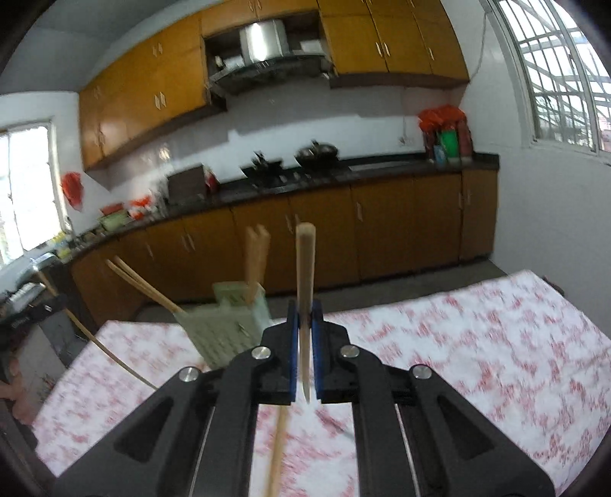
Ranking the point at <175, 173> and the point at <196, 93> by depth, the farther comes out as the point at <175, 173>.
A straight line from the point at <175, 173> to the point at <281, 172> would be 1.02 m long.
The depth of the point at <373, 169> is 1.50 m.
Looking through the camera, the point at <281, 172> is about 1.74 m away.
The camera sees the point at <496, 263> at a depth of 1.44 m.
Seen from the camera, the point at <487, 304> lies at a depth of 0.37 m.
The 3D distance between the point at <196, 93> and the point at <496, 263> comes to 2.68 m.
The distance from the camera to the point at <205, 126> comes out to 1.75 m.
